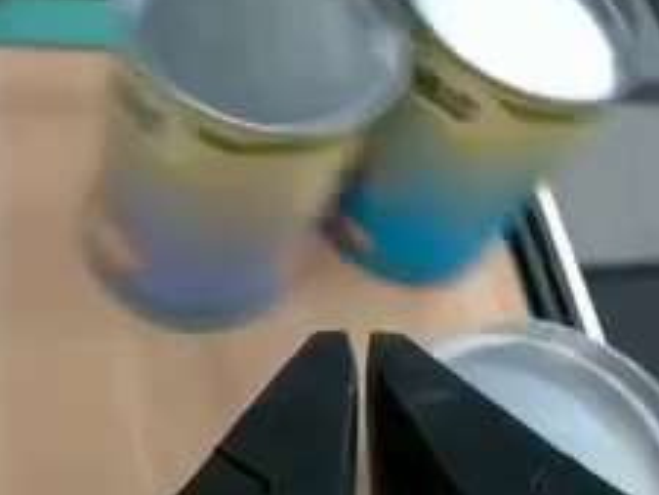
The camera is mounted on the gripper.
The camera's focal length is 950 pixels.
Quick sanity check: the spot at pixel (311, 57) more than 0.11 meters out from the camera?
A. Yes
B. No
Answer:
A
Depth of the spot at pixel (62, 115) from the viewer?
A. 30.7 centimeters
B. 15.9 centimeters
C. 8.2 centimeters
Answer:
A
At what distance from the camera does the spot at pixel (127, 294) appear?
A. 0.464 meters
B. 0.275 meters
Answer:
B
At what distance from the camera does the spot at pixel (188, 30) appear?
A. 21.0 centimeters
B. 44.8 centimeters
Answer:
A
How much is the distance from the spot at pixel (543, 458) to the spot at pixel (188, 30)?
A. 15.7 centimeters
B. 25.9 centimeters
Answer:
A
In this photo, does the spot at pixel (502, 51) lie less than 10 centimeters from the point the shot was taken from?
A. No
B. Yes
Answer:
A
